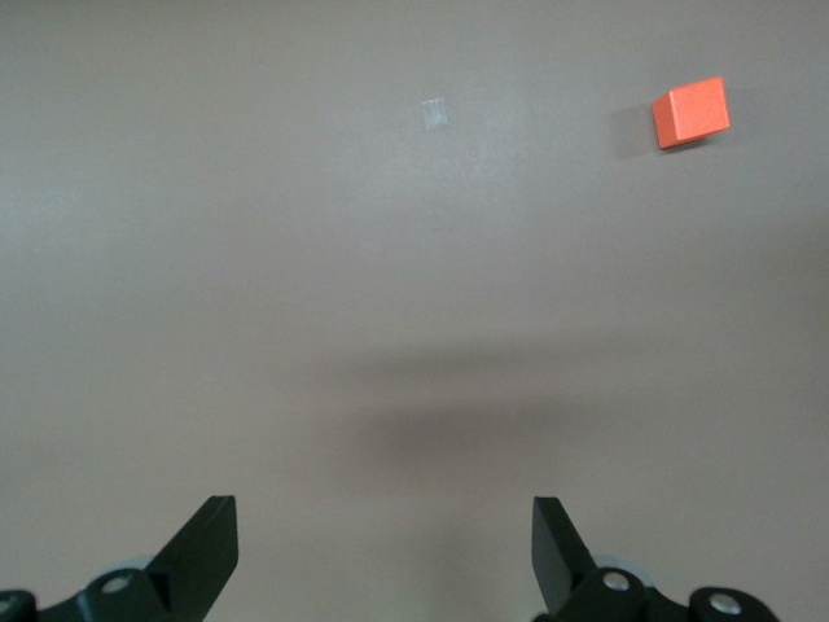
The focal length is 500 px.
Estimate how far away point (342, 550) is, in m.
0.639
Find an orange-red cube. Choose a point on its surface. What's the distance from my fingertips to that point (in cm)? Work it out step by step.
Where the fingertips would meet: pixel (387, 506), depth: about 16.4 cm
Orange-red cube: pixel (692, 110), depth: about 48.0 cm
Ahead = object depth - fingertip depth = 48.0 - 16.4 = 31.6 cm
Right of the fingertips: about 27.4 cm
Down from the fingertips: about -26.1 cm
Distance = sqrt(ahead^2 + right^2 + down^2) = sqrt(31.6^2 + 27.4^2 + (-26.1)^2) = 49.3 cm
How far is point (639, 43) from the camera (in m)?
0.517
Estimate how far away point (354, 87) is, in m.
0.549
